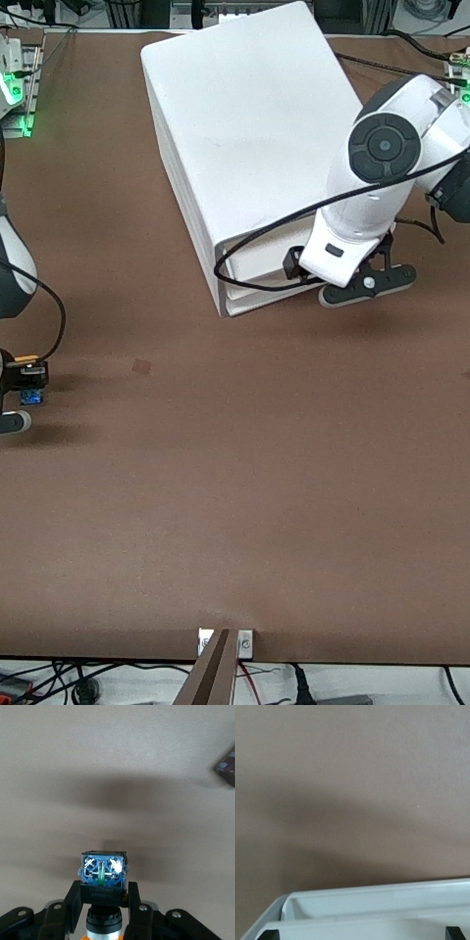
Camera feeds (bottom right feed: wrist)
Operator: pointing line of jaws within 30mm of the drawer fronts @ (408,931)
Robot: No.
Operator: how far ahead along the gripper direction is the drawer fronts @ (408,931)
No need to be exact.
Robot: 8cm.
